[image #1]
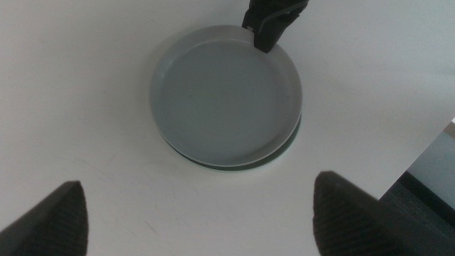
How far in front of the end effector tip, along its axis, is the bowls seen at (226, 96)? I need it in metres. 0.345
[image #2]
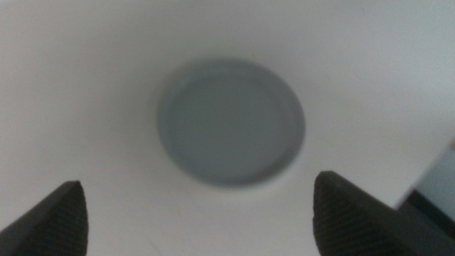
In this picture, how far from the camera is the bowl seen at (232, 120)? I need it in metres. 0.470
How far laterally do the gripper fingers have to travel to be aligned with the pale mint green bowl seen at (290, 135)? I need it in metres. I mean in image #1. right: 0.109
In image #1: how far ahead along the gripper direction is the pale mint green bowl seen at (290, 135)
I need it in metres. 0.281
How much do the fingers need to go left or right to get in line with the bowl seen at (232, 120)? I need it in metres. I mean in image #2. right: 0.048
